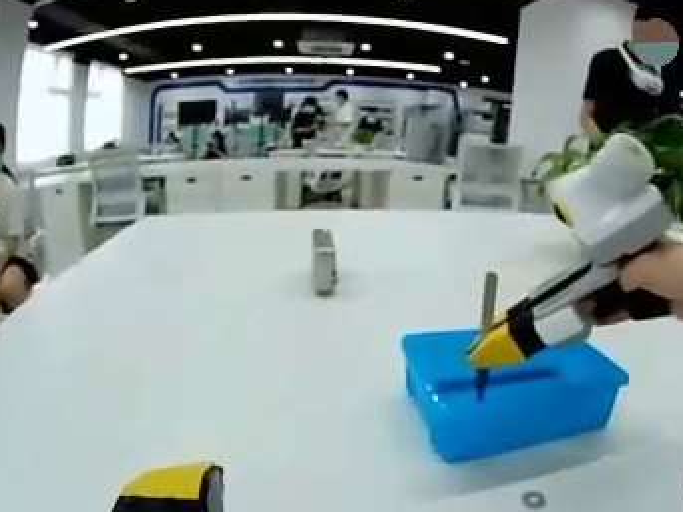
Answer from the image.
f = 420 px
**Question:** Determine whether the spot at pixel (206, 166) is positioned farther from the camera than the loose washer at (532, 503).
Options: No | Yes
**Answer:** Yes

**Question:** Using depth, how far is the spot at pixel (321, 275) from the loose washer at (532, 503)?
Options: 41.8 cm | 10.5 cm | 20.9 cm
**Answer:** 41.8 cm

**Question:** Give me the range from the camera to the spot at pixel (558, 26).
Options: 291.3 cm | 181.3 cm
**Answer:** 291.3 cm

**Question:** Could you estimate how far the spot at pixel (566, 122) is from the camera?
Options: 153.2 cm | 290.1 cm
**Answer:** 290.1 cm

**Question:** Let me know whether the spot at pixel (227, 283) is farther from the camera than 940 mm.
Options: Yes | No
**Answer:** No

